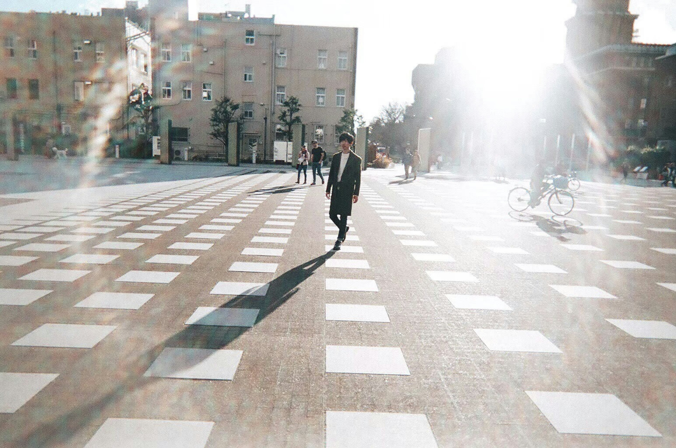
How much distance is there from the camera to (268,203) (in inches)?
642

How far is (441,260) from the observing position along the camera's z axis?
8.70m

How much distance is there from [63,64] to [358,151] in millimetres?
29177

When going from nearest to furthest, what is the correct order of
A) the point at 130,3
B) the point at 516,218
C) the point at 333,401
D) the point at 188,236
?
the point at 333,401
the point at 188,236
the point at 516,218
the point at 130,3

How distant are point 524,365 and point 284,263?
4.31 meters

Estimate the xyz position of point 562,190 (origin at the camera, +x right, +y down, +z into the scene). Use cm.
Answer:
(655, -97, 1580)

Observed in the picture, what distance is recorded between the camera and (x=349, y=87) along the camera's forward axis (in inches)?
2094

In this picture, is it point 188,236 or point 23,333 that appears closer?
point 23,333

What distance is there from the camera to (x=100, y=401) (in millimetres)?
3521

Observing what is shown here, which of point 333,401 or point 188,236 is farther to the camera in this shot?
point 188,236

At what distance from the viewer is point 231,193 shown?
1950 cm

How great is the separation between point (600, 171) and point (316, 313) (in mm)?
59292

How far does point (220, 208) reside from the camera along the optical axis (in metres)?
14.9

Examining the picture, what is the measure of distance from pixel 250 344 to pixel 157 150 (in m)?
41.5

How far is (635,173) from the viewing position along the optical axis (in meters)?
47.8

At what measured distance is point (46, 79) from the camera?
49656 millimetres

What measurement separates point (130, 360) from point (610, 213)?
54.1 feet

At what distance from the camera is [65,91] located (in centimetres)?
4981

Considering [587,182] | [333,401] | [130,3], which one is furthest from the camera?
[130,3]

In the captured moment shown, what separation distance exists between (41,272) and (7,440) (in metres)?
4.45

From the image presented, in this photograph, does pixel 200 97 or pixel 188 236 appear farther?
pixel 200 97

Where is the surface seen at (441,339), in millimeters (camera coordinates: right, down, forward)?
(945, 1058, 4949)

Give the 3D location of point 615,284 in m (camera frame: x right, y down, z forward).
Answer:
(3.83, 0.84, 7.47)
